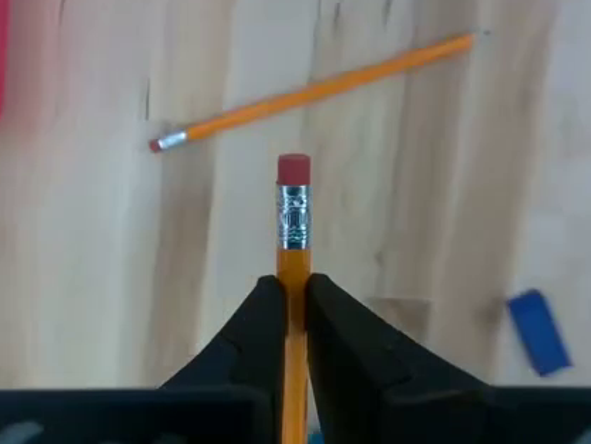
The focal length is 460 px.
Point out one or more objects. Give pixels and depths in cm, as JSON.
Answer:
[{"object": "orange pencil", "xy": [291, 234], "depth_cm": 10.1}]

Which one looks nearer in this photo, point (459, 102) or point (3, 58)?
point (3, 58)

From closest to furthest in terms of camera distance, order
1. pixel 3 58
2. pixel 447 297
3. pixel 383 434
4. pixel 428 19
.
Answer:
pixel 383 434 < pixel 3 58 < pixel 428 19 < pixel 447 297

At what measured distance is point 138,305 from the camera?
243 mm

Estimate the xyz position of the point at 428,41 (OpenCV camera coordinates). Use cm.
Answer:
(7.1, -9.6, 25.2)

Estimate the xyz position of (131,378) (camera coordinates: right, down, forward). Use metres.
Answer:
(-0.091, 0.087, 0.247)

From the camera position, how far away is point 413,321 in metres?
0.270

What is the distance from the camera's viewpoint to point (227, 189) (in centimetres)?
24.4

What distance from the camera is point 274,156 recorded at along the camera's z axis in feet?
0.806

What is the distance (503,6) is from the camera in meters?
0.256

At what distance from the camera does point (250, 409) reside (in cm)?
3.5

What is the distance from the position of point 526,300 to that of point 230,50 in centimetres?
21.6

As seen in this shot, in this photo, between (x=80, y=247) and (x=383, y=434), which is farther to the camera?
(x=80, y=247)

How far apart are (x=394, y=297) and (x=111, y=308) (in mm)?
157

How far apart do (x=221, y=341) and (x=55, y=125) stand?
0.666ft

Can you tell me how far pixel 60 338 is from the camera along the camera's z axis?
0.783 feet

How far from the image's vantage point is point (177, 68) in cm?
23.2
